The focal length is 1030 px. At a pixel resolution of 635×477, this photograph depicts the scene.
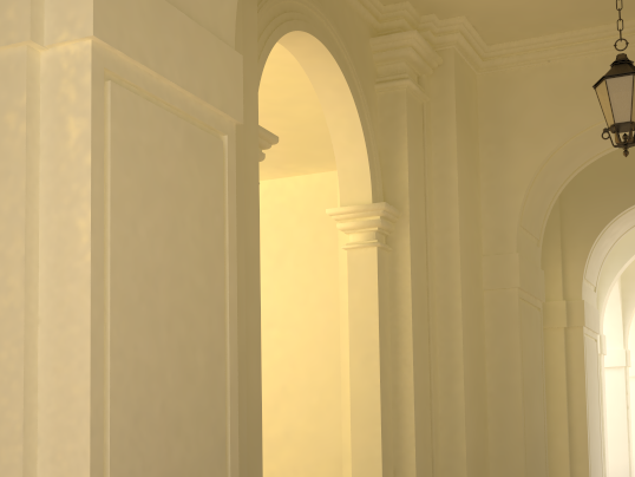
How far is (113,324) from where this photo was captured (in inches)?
194

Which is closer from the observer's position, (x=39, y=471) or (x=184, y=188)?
(x=39, y=471)

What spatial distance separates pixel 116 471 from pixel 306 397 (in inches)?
542

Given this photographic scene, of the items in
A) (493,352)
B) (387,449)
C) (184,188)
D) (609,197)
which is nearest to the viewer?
(184,188)

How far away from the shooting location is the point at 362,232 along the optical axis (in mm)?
11301

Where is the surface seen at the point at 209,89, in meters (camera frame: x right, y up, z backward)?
(-0.61, 0.83, -5.97)

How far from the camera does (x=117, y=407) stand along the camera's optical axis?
487cm

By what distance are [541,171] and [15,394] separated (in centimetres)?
935

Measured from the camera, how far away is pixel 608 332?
82.8ft

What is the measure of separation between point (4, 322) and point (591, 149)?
1012 centimetres

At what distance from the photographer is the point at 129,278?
509cm

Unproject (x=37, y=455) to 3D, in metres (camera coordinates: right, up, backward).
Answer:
(-1.31, -1.01, -4.75)

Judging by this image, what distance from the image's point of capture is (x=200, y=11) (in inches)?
237

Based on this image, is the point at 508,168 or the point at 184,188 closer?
the point at 184,188

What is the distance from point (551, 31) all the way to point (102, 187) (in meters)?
8.94

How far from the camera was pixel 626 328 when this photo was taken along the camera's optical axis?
25138mm

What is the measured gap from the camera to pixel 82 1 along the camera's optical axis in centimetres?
505

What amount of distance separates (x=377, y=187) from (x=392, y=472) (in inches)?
123

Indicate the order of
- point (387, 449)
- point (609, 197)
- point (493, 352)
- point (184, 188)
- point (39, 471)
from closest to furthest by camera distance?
point (39, 471), point (184, 188), point (387, 449), point (493, 352), point (609, 197)

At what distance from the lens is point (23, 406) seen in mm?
4714

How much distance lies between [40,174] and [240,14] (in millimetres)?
2953

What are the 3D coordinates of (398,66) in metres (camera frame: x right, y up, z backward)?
(0.91, 1.91, -11.90)

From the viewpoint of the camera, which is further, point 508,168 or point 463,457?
point 508,168
